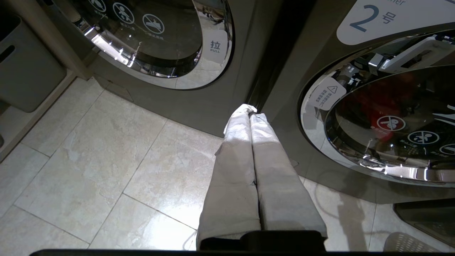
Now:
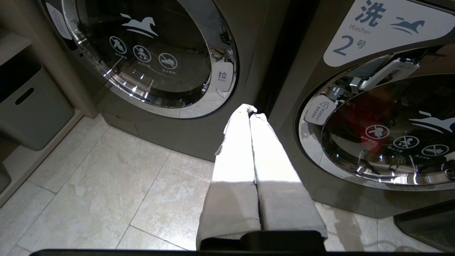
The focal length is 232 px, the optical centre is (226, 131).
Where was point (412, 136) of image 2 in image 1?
[431, 132]
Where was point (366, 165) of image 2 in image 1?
[372, 154]
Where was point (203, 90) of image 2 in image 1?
[195, 60]
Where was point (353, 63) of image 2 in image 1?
[373, 42]
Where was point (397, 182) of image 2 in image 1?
[404, 176]
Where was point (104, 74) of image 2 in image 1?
[85, 34]
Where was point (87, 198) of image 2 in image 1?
[80, 164]
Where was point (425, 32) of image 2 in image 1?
out of view
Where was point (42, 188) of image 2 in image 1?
[36, 151]
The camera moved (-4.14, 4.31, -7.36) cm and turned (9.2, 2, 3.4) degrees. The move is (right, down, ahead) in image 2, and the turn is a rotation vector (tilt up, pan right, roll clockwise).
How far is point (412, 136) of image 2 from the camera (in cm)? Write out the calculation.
In image 1: (431, 132)
Lens distortion: small
Without the rotation = (431, 132) rotated by (-9.2, -2, -3.4) degrees = (420, 157)
Parallax in y = 157 - 136 = 21 px
Pixels from centre = 157 - 131 = 26 px
Depth = (focal length * move down - pixels from centre * move ahead) / parallax = (232 * 4.31 - 26 * (-7.36)) / 21 = (999.92 - (-191.36)) / 21 = 1191.28 / 21 = 56.7 cm
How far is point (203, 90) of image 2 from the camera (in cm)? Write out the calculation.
In image 1: (195, 60)
Lens distortion: small
Without the rotation = (195, 60) rotated by (-9.2, -2, -3.4) degrees = (185, 101)
Parallax in x = 185 - 203 = -18 px
Pixels from centre = 185 - 226 = -41 px
Depth = (focal length * move right - pixels from centre * move ahead) / parallax = (232 * (-4.14) - (-41) * (-7.36)) / (-18) = (-960.48 - 301.76) / (-18) = -1262.24 / (-18) = 70.1 cm
